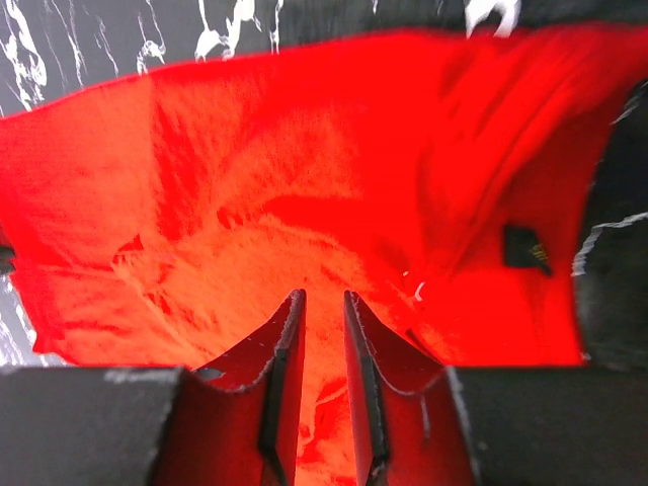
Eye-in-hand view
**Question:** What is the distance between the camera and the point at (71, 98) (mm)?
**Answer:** Maybe 277 mm.

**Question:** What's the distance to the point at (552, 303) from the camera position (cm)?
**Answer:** Roughly 14.2 cm from the viewpoint.

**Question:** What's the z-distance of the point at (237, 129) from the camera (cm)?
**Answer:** Estimated at 19.8 cm.

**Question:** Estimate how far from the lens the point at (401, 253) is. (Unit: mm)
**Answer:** I'd say 171 mm.

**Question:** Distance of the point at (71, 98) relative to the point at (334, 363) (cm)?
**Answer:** approx 25.8 cm

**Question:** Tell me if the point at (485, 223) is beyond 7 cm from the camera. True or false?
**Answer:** True

